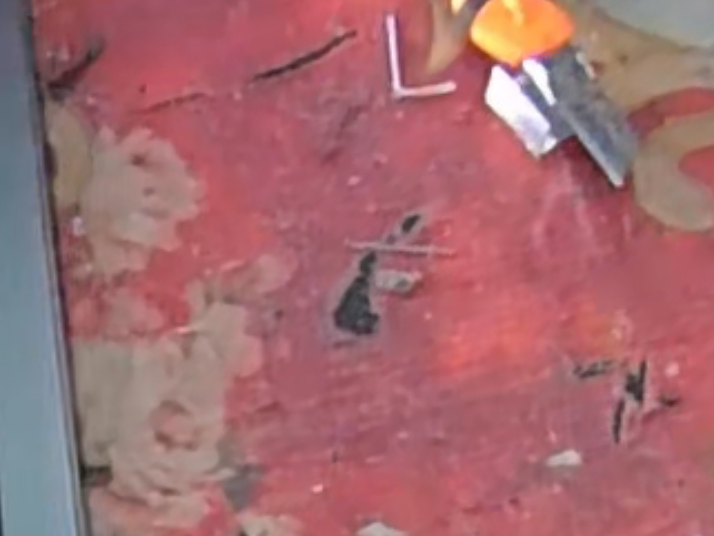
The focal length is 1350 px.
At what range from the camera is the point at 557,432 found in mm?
488

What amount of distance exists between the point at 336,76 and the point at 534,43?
0.249ft

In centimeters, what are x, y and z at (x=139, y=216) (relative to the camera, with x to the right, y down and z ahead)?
(-8.2, -1.9, 50.3)

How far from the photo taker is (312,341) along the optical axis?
1.617ft

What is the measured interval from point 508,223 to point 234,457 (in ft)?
0.442

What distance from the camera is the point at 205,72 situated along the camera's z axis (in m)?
0.523

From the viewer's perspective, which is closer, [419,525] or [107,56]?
[419,525]

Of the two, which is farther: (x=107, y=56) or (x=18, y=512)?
(x=107, y=56)

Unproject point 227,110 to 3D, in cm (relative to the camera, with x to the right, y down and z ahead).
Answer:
(-5.0, -6.1, 51.9)

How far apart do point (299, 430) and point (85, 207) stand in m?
0.116

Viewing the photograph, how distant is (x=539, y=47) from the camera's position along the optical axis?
0.517 m

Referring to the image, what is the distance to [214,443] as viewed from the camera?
0.476 meters

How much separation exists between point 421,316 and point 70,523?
0.147m

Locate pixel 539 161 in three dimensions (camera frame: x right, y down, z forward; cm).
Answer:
(6.8, -4.0, 51.9)

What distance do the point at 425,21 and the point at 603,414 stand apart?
0.166m

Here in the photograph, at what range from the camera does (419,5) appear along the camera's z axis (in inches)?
21.17

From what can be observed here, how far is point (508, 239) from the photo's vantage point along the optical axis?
51.0 centimetres

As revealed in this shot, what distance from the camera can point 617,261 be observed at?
51.1 centimetres

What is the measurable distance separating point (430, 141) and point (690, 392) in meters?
0.133

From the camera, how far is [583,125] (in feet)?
1.670
